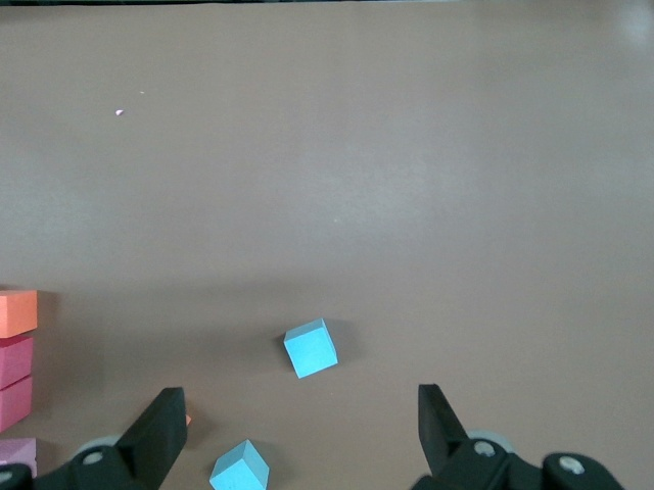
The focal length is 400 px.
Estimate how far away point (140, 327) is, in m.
0.614
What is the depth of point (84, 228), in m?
0.604
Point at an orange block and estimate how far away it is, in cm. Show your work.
Location: (16, 303)
Endpoints: (18, 291), (18, 334)
Apparent size = 334 - 291 = 43 px
Real size ~ 6.1 cm
Depth = focal length * real size / apparent size = 400 * 6.1 / 43 = 56.7 cm
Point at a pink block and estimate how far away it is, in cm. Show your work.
Location: (16, 349)
Endpoints: (16, 336), (16, 380)
Apparent size = 380 - 336 = 44 px
Real size ~ 6.3 cm
Depth = focal length * real size / apparent size = 400 * 6.3 / 44 = 57.3 cm
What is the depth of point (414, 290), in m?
0.628
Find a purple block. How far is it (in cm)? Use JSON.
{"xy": [18, 446], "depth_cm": 59.4}
